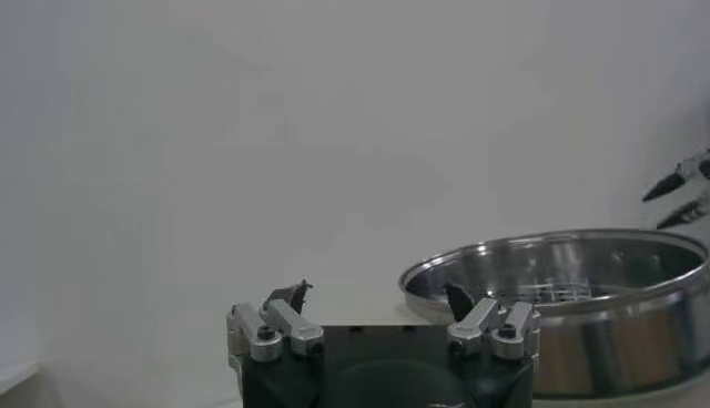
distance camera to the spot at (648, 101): 0.85 metres
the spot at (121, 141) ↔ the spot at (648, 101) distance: 1.11 metres
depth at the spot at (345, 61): 0.67 metres
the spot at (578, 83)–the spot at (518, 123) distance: 0.18 metres
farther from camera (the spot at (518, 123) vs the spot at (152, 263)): the spot at (518, 123)
